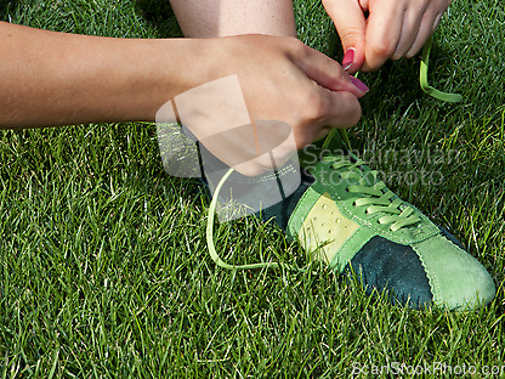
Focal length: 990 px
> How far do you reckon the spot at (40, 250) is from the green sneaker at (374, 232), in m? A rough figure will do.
0.24
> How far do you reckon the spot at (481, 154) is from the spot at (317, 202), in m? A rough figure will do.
0.16
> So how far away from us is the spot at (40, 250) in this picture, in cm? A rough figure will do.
70
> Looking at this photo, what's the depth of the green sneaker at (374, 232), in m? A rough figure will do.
0.71
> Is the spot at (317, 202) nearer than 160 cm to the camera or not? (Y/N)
Y.
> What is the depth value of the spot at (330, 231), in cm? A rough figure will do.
72
